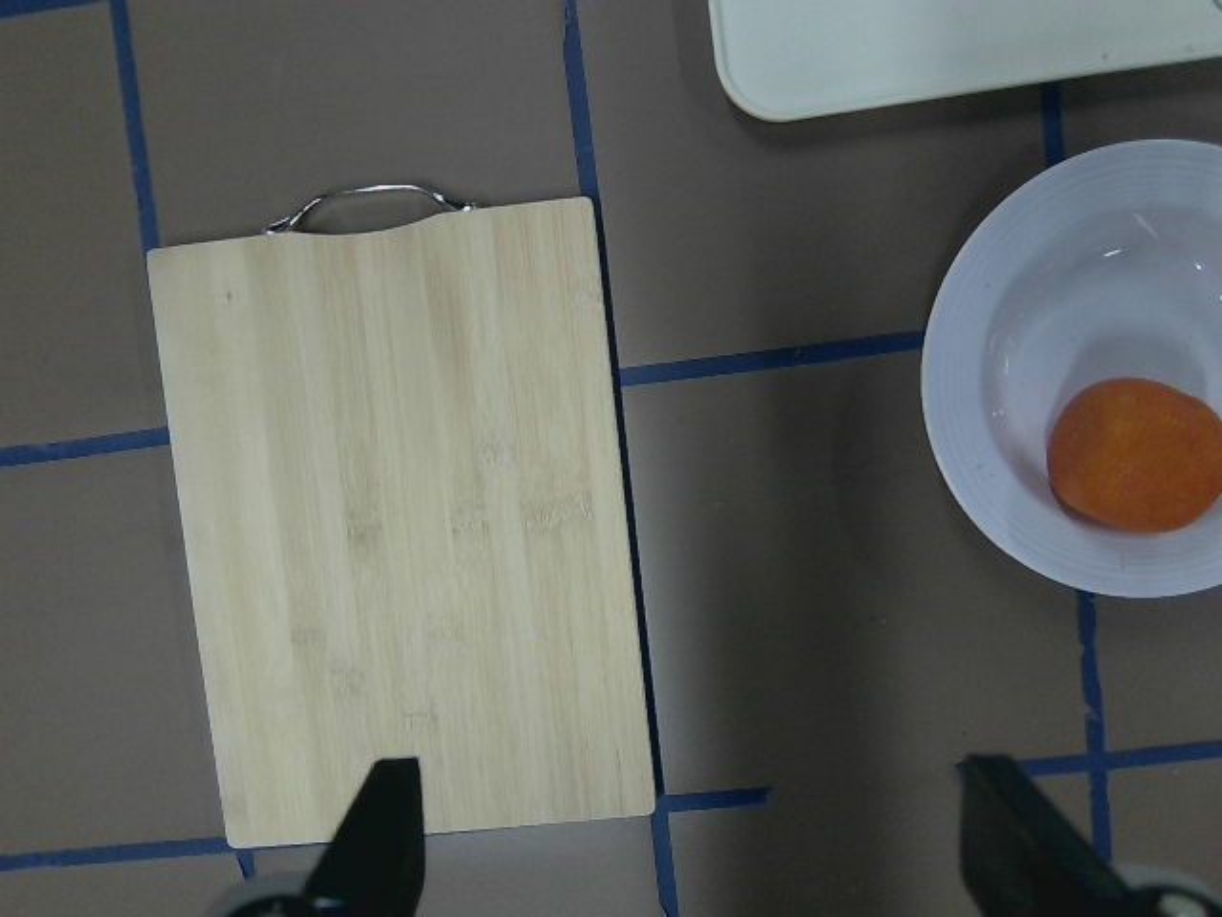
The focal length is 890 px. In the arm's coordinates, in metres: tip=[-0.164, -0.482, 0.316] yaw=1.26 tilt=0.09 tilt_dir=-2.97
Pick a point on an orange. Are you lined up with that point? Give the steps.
Orange: at (1135, 447)
Spot straight below the gripper: (668, 544)
Offset right in the image ~ 0.214 m
Offset up in the image ~ 0.050 m
Image right, in the arm's axes = (cos(yaw), sin(yaw)) = (cos(1.26), sin(1.26)) = (0.306, 0.952)
Image up, in the arm's axes = (-sin(yaw), cos(yaw)) = (-0.952, 0.306)
Move = offset right * image right + offset up * image up = 0.214 * (0.306, 0.952) + 0.050 * (-0.952, 0.306) = (0.018, 0.219) m
Target = tip + move = (-0.164, -0.482) + (0.018, 0.219) = (-0.146, -0.263) m
Distance to move = sqrt(0.018**2 + 0.219**2) = 0.220 m
Lined up (within 0.02 m)? 0.220 >= 0.02, so no
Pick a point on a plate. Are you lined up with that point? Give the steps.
Plate: at (1089, 281)
Spot straight below the gripper: (668, 544)
Offset right in the image ~ 0.217 m
Offset up in the image ~ 0.134 m
Image right, in the arm's axes = (cos(yaw), sin(yaw)) = (cos(1.26), sin(1.26)) = (0.306, 0.952)
Image up, in the arm's axes = (-sin(yaw), cos(yaw)) = (-0.952, 0.306)
Move = offset right * image right + offset up * image up = 0.217 * (0.306, 0.952) + 0.134 * (-0.952, 0.306) = (-0.061, 0.248) m
Target = tip + move = (-0.164, -0.482) + (-0.061, 0.248) = (-0.225, -0.234) m
Distance to move = sqrt((-0.061)**2 + 0.248**2) = 0.255 m
Lined up (within 0.02 m)? 0.255 >= 0.02, so no
